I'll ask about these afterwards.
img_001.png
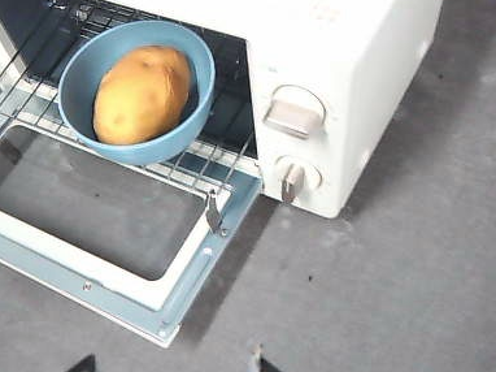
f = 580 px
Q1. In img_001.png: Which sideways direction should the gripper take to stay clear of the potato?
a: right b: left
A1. a: right

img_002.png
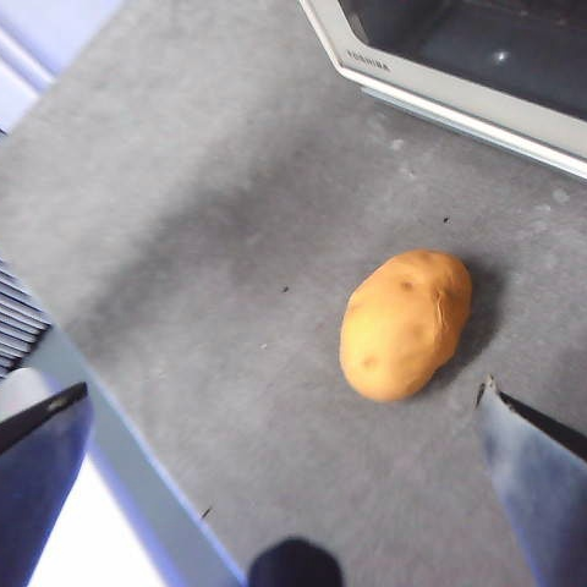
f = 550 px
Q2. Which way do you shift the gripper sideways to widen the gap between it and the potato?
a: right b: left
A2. b: left

